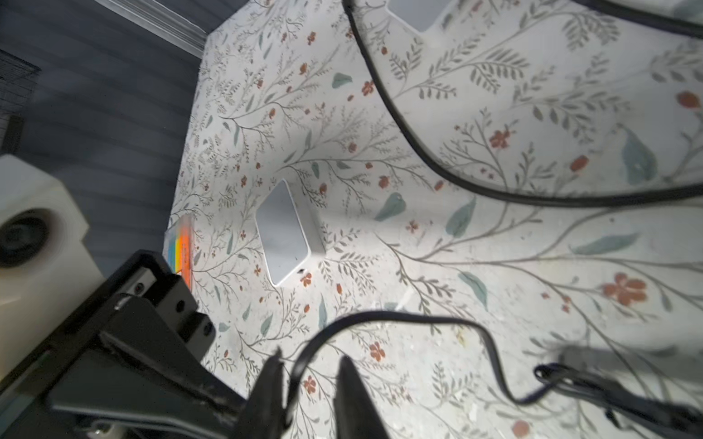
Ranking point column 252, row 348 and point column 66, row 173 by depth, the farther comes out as point column 66, row 173.
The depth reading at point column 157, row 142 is 0.647 m.
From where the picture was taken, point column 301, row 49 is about 0.402 m away.
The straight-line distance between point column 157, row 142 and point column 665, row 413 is 0.803 m.
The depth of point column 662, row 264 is 0.177 m.
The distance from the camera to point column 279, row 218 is 0.342 m.
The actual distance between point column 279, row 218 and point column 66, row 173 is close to 0.514 m.
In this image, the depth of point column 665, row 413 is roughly 0.167 m.
